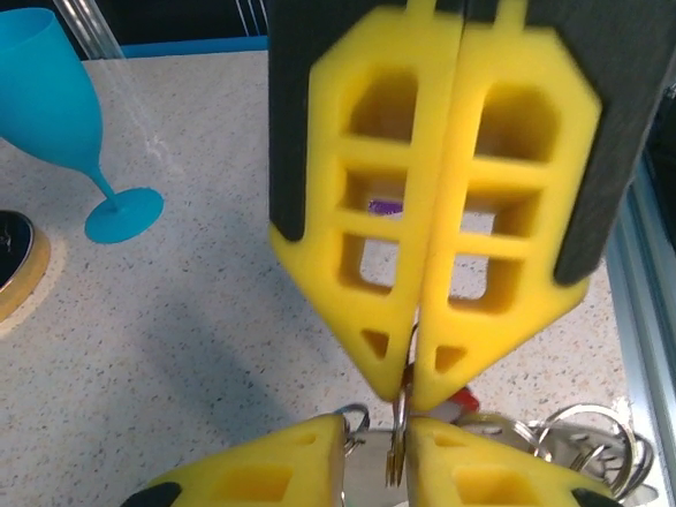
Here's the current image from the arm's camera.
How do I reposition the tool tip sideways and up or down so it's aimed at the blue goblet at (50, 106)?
22.6 cm to the left and 3.8 cm up should do it.
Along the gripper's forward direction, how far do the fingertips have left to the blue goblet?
Roughly 25.4 cm.
